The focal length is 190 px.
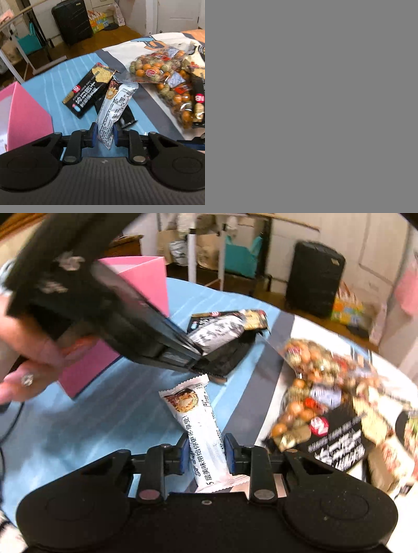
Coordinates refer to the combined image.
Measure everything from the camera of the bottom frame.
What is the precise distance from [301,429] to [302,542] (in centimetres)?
11.2

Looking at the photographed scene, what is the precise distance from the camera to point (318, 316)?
115.6cm

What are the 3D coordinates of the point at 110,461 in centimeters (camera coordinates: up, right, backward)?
(-3.1, -4.3, -7.7)

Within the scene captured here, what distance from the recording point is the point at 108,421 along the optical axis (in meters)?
0.185

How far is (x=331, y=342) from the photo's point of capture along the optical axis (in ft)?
0.958

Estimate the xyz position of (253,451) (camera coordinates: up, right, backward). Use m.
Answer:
(-0.029, 0.024, -0.094)

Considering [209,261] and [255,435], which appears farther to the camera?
[209,261]

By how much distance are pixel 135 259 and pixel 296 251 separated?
1.165m

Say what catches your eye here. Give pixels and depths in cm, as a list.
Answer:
- front-printed wafer bar (198, 422): 13.8 cm

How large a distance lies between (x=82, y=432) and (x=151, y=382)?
0.321ft

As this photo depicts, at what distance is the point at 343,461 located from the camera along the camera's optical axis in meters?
0.110

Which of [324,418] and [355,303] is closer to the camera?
[324,418]

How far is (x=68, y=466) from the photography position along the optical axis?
14.6 cm

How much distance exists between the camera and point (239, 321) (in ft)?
0.609

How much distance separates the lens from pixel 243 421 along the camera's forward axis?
190 millimetres

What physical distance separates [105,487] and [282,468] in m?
0.079

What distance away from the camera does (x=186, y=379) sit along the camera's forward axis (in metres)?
0.224

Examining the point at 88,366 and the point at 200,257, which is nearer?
the point at 88,366
